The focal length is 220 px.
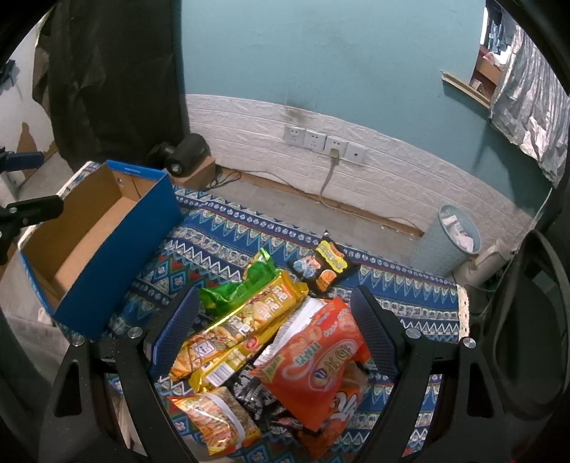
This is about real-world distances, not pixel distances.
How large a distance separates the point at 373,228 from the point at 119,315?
3.236ft

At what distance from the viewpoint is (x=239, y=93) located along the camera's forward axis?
0.758 meters

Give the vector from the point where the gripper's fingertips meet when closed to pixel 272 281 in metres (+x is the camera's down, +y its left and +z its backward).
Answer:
(0.027, 0.006, -0.142)

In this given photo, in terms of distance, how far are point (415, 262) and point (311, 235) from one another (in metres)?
0.670

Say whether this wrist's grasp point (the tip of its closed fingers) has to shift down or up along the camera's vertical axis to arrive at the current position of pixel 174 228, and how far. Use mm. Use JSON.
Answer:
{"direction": "up", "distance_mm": 42}

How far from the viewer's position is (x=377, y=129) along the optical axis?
67.8 centimetres

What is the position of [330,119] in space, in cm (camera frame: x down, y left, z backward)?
(-41.4, -20.2, -72.3)

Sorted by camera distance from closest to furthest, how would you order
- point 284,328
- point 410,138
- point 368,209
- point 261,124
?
point 284,328, point 410,138, point 261,124, point 368,209

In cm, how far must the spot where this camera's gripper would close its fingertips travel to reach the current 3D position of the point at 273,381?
14.7

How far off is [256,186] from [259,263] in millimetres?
781

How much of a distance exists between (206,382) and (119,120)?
85.0 centimetres

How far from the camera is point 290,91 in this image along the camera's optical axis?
2.283 ft

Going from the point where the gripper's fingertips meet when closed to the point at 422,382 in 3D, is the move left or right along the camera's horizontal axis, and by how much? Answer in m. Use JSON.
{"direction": "right", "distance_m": 0.043}

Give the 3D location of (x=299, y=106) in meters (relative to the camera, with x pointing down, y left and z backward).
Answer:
(-0.468, -0.088, -0.729)

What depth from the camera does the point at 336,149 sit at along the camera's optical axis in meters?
0.802

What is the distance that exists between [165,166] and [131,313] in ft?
2.560

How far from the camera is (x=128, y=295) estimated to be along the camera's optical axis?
0.303 meters

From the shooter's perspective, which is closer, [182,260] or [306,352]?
[306,352]

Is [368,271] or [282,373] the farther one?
[368,271]

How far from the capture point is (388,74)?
51.1 cm

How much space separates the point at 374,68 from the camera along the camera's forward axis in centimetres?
51.6

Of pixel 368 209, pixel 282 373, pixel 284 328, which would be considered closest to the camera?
pixel 282 373

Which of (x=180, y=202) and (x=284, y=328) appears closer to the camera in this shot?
(x=284, y=328)

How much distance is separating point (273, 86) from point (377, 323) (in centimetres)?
85.2

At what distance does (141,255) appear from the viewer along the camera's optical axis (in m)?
0.332

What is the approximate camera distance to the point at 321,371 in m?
0.201

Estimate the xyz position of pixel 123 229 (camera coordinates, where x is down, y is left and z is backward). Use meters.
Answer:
(-0.002, 0.229, -0.272)
